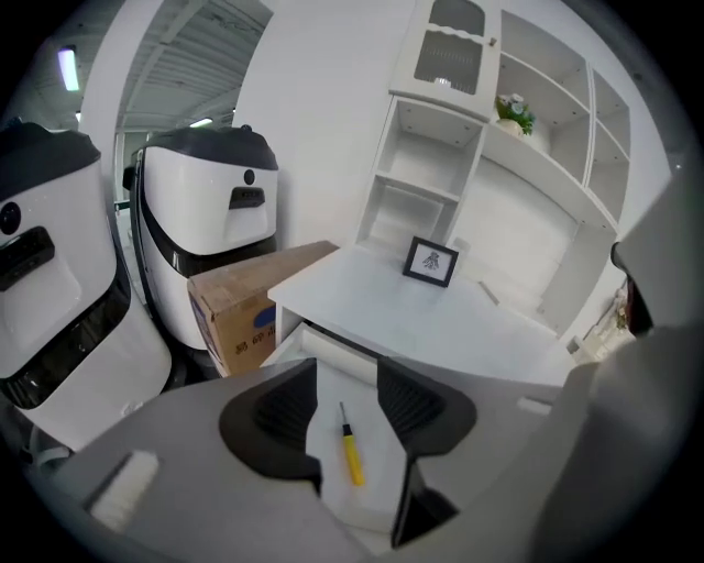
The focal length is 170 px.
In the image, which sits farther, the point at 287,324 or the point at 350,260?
the point at 350,260

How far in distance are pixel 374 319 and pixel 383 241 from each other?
0.518m

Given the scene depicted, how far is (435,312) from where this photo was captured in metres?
0.328

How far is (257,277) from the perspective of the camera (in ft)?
1.340

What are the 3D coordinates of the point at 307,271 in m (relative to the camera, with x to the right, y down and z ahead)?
(-0.085, -0.015, 0.344)

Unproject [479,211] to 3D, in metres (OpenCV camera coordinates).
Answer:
(0.547, -0.277, 0.557)

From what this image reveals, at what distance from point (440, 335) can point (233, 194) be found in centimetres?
68.9

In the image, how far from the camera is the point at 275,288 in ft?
0.875

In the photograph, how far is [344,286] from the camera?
1.085 feet

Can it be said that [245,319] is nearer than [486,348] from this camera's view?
No

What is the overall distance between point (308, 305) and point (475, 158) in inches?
22.10

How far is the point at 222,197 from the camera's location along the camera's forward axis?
418 millimetres

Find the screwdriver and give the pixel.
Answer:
(350, 449)

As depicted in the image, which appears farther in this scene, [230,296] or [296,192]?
[296,192]

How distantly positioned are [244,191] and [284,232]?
1.558 ft

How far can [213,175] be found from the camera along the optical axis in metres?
0.360

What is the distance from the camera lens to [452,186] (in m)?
0.483

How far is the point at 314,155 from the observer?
0.719 metres
